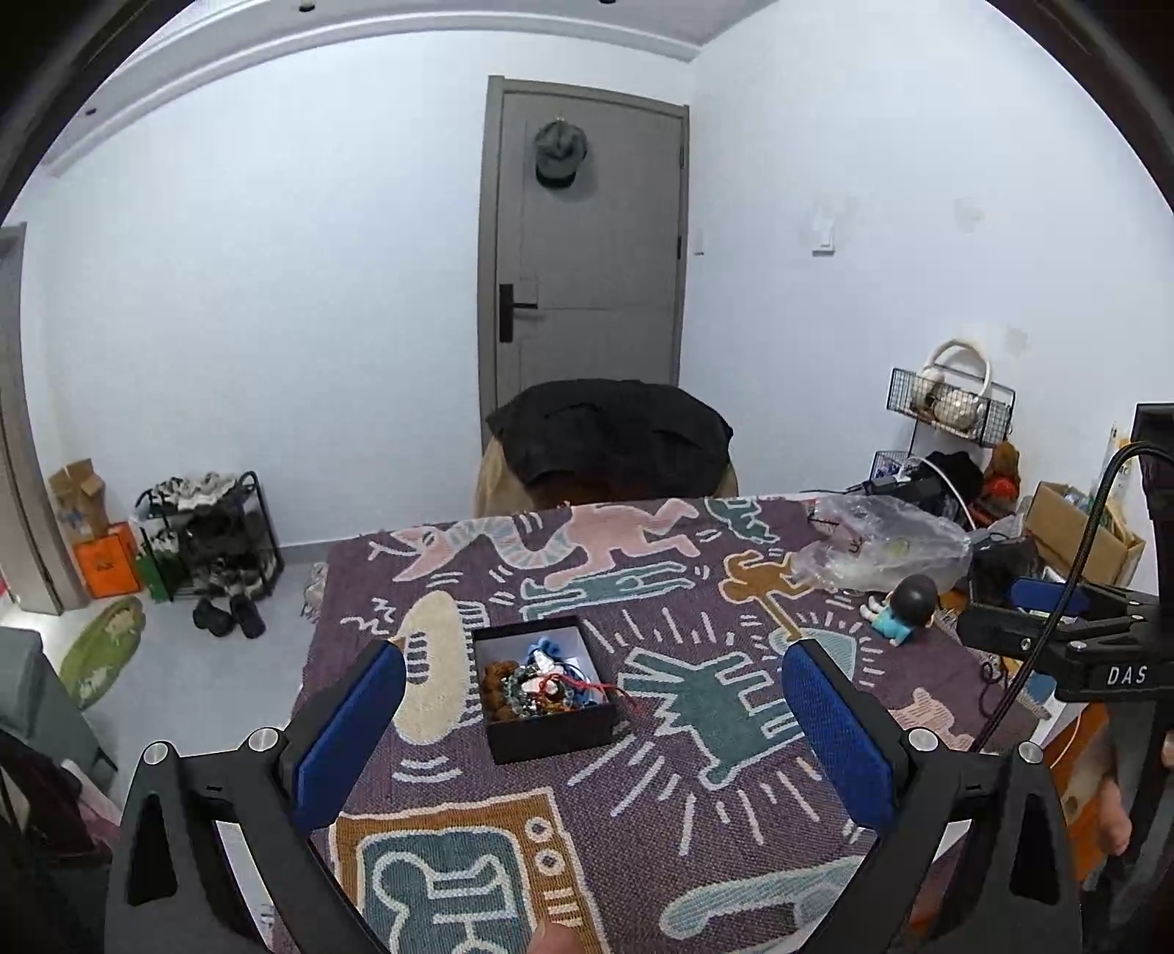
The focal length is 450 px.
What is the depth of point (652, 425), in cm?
87.2
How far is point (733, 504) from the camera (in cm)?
73.4
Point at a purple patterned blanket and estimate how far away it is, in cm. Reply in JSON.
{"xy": [703, 833], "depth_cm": 27.3}
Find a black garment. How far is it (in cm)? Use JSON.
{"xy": [650, 442], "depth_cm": 86.6}
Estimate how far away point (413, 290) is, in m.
1.475
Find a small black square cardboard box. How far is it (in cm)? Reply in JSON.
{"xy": [560, 733], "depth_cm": 32.6}
